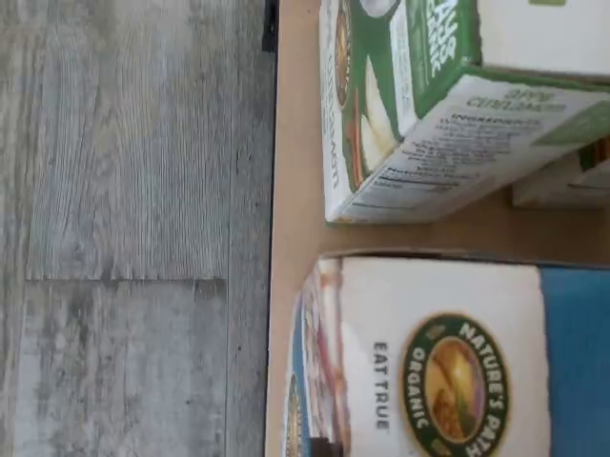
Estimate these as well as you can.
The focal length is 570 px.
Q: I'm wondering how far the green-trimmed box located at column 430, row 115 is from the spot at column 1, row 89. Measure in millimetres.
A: 357 mm.
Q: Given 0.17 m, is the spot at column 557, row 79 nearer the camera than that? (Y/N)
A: Y.
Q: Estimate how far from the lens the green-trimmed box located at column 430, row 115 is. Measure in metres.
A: 0.156 m.
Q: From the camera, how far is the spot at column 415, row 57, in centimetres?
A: 16.0 cm.
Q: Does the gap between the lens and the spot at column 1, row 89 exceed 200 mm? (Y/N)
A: Y.
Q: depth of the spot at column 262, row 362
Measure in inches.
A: 15.4 in.
